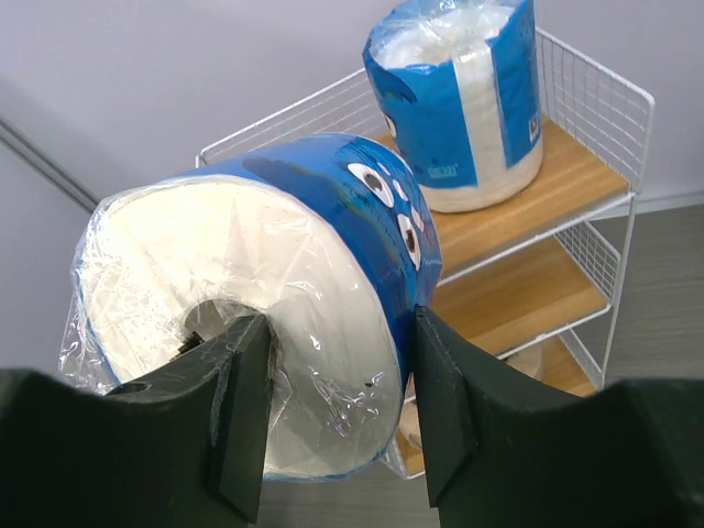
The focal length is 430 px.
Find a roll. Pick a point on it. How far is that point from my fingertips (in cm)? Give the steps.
Where the fingertips would meet: pixel (345, 315), depth ≈ 14.9 cm
Roll: pixel (309, 231), depth ≈ 10.9 cm
Forward = object depth − fingertip depth = 10.9 − 14.9 = -4.0 cm
Right of the fingertips ≈ -0.8 cm
Down from the fingertips ≈ -2.6 cm
Total distance = √(forward² + right² + down²) = √((-4.0)² + (-0.8)² + (-2.6)²) = 4.8 cm
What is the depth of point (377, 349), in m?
0.114
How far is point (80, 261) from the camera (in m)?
0.132
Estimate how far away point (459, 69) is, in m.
0.242
